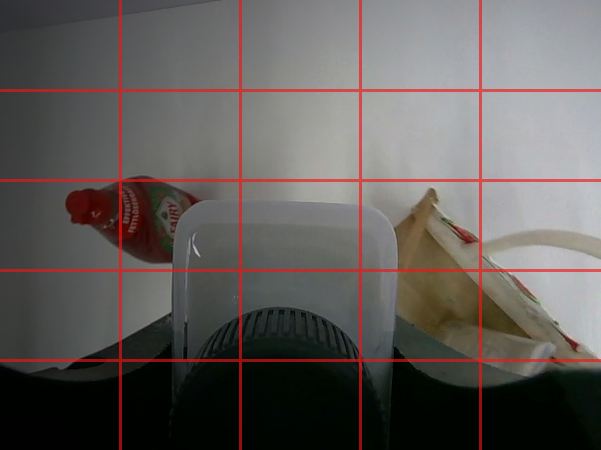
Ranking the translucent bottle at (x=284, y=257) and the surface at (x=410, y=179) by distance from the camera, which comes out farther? The surface at (x=410, y=179).
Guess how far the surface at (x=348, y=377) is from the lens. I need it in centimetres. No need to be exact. About 7 cm.
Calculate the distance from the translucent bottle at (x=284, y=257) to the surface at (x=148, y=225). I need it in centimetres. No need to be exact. About 30 cm.
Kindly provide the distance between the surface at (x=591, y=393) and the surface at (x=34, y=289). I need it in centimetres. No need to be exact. About 64 cm.
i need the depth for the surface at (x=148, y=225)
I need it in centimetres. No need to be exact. About 36 cm.
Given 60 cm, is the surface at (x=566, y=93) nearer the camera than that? Yes.
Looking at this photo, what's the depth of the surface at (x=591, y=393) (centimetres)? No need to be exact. About 3 cm.
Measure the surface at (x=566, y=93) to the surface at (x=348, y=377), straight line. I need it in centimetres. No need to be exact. About 50 cm.
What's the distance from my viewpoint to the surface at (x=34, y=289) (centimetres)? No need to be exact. About 53 cm.
